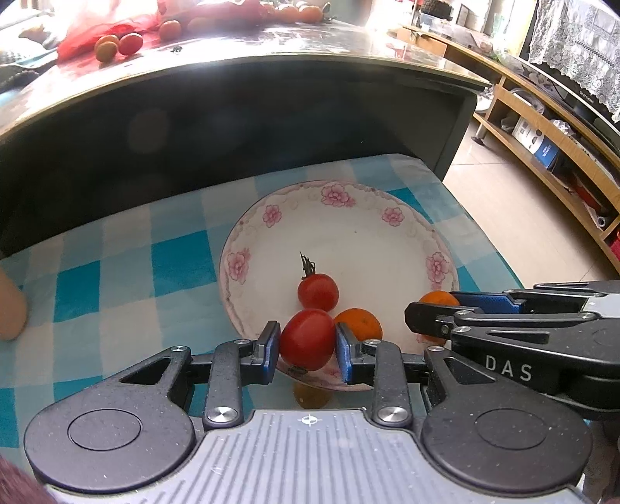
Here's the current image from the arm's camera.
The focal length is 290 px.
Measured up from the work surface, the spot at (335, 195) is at 2.2 cm.
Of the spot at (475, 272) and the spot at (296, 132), the spot at (296, 132) is higher.
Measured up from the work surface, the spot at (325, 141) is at 3.4 cm.
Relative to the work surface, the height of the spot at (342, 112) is 7.0 cm.
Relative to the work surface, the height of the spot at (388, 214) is 2.1 cm.
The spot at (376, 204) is 2.3 cm above the work surface.
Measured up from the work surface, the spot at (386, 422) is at 14.1 cm.
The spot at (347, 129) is 4.8 cm above the work surface.
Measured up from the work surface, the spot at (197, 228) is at 0.0 cm.
